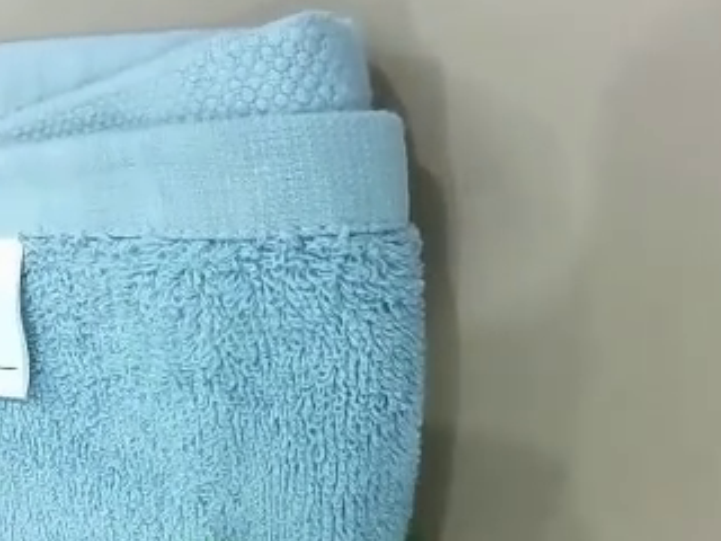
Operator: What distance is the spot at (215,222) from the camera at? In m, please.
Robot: 0.135
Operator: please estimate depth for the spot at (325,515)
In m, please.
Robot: 0.133
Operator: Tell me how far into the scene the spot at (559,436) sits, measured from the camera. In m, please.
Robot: 0.141
